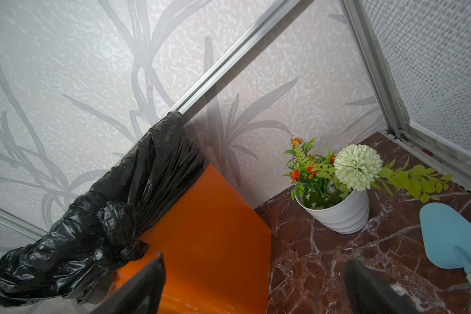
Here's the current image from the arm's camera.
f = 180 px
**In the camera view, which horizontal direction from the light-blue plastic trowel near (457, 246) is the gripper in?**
left

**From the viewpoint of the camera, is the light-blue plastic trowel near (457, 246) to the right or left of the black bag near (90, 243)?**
right

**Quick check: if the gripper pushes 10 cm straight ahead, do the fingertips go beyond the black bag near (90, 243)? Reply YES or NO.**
YES

